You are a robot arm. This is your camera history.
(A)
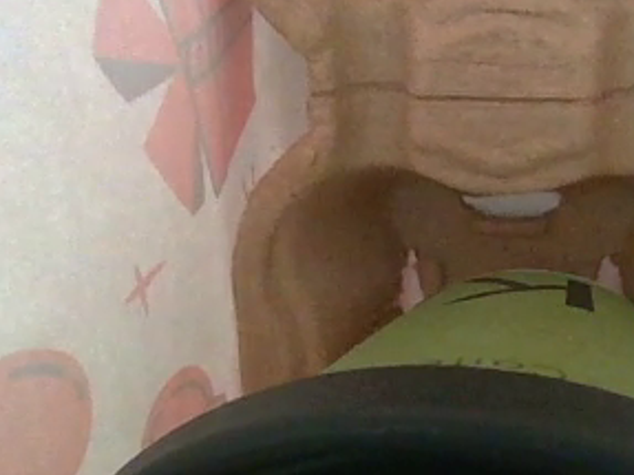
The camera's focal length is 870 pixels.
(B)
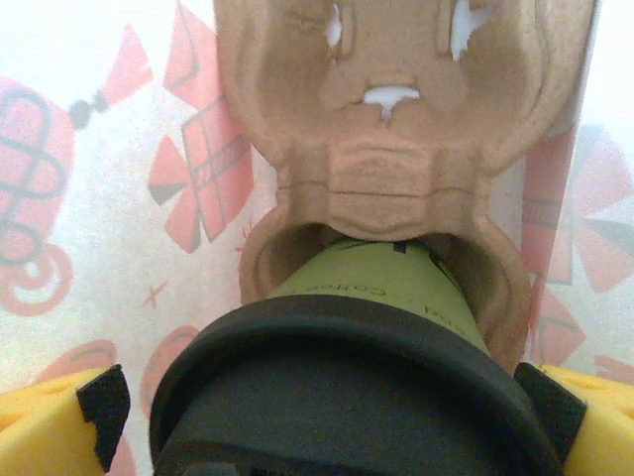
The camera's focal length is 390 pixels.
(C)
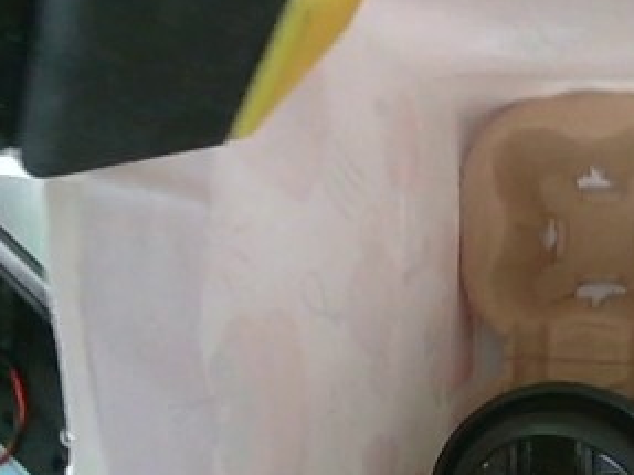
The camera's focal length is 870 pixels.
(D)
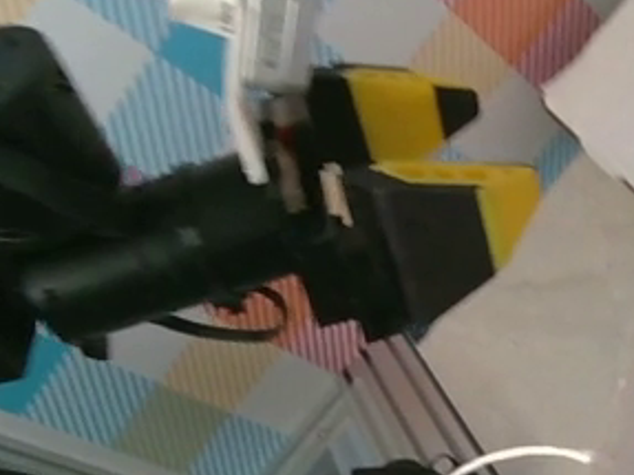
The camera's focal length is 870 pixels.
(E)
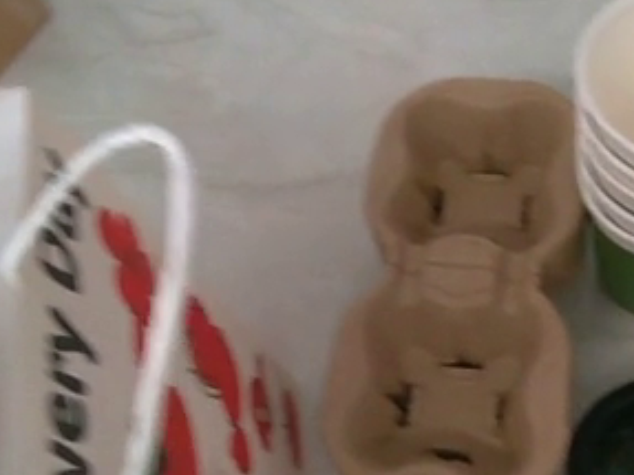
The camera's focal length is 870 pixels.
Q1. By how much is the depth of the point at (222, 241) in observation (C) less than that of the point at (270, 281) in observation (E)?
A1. 298 mm

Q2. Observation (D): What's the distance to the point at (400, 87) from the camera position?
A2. 405 mm

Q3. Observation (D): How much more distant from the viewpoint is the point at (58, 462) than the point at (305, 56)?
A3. 485 mm

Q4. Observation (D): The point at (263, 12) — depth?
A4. 308 mm

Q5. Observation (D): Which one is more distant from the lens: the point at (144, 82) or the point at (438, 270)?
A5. the point at (144, 82)

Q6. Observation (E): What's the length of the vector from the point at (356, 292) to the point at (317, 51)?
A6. 182 mm

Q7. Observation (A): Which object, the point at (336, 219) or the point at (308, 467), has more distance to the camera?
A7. the point at (336, 219)

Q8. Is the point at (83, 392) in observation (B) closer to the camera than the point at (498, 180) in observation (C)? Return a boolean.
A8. true

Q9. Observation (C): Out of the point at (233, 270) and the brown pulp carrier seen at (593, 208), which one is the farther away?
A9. the brown pulp carrier seen at (593, 208)

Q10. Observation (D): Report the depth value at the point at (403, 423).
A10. 785 mm

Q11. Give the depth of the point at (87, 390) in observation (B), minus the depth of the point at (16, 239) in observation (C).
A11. -419 mm

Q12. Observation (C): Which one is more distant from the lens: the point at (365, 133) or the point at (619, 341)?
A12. the point at (619, 341)

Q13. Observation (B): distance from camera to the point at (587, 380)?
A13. 80 mm

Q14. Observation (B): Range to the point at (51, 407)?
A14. 70 mm

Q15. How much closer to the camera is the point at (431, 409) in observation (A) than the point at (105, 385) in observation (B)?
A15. 22 mm

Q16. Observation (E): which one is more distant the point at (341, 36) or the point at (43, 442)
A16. the point at (341, 36)

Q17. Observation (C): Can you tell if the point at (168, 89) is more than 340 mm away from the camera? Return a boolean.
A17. false

